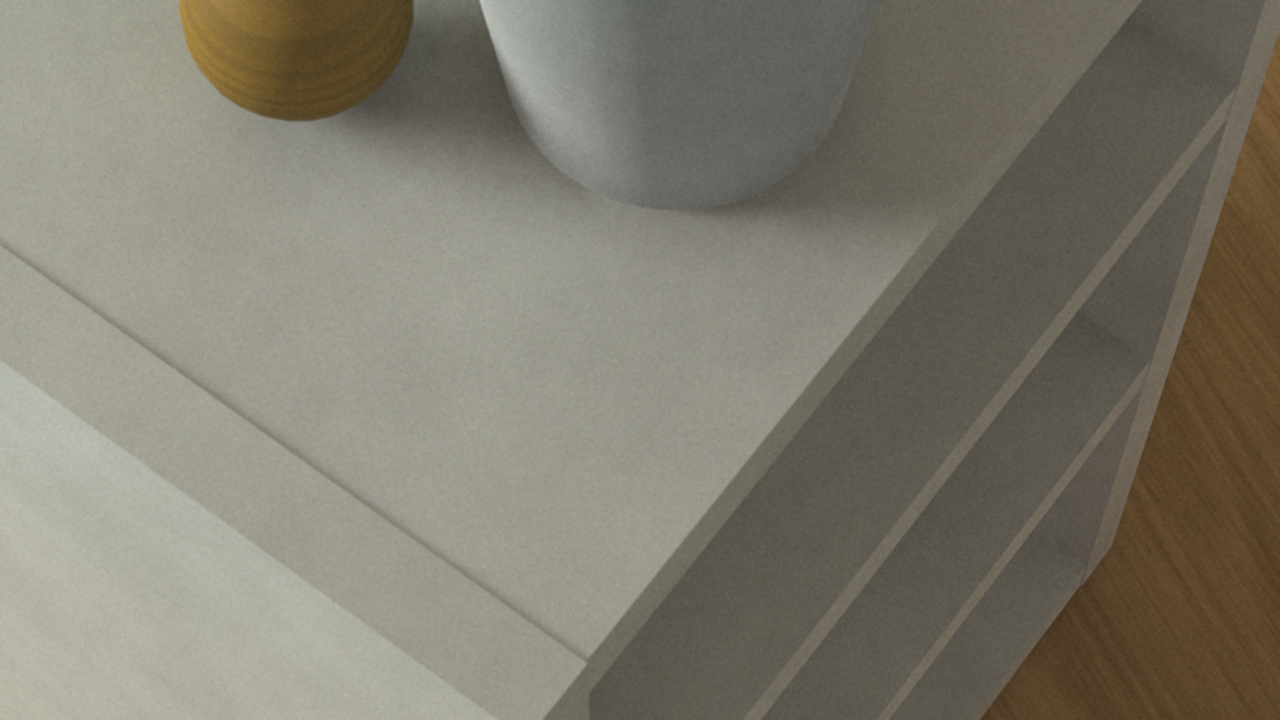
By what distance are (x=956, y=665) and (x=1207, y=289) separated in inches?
6.15

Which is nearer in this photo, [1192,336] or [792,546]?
[792,546]

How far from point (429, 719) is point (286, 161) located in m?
0.10

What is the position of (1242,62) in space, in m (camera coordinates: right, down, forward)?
(0.132, -0.065, 0.788)

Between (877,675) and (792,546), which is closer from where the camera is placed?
(792,546)

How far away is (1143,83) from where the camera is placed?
0.80 meters

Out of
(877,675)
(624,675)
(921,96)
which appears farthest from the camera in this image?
(877,675)

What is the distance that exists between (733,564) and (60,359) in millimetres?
189

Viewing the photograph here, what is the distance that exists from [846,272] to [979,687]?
0.45 meters

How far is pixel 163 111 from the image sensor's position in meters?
0.63

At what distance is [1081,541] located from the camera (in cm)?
104.9

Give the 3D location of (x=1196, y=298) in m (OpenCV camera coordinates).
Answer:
(0.173, -0.019, 1.118)

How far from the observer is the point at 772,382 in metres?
0.61

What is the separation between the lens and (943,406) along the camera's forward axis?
0.76m

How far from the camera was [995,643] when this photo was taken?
105.1 centimetres

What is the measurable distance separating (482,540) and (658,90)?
0.08m

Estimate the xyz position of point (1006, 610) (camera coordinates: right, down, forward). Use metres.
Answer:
(0.107, 0.073, 1.056)

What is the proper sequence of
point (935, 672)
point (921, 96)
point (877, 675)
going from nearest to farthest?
point (921, 96), point (877, 675), point (935, 672)

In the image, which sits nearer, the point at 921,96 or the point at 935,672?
the point at 921,96

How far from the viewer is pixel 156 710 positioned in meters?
0.76

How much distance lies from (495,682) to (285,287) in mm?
80

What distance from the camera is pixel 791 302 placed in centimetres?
61.3

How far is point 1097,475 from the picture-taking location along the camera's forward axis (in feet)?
3.30
